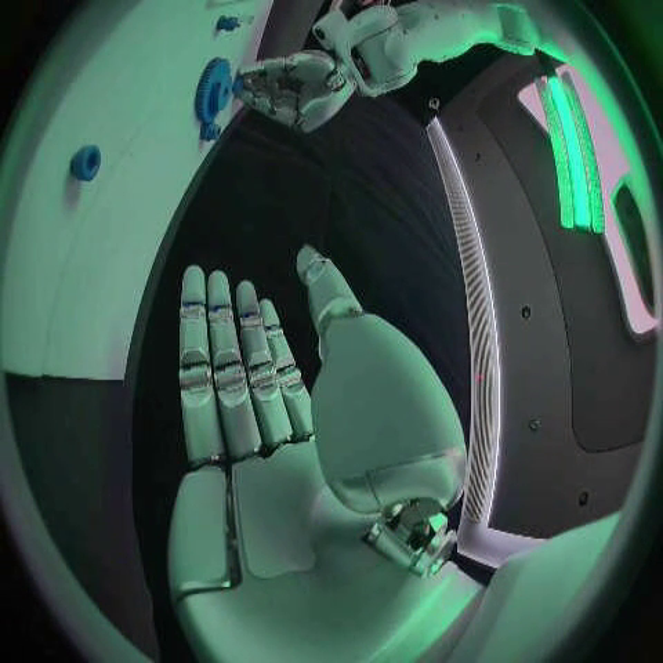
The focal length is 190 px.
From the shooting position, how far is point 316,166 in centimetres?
72.1

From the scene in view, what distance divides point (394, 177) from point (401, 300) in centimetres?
73.7

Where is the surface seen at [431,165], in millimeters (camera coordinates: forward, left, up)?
(1488, -1092, 1407)

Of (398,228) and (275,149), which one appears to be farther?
(398,228)

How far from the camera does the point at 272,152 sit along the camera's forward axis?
0.612 m

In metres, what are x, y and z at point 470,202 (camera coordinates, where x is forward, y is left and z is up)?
(1.246, -1.291, 0.942)

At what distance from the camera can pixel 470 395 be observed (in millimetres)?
980

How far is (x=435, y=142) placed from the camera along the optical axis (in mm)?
1601

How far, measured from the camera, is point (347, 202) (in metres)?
0.778

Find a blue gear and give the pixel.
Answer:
(213, 90)

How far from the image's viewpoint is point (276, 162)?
61.6 centimetres

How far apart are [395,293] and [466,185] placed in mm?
1480

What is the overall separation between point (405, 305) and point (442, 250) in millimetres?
663

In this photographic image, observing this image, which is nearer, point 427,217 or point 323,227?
point 323,227

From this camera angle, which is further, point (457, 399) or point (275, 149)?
point (457, 399)

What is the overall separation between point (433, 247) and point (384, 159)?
58.6 cm

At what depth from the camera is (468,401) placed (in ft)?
3.180

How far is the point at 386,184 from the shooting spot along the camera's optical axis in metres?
0.970
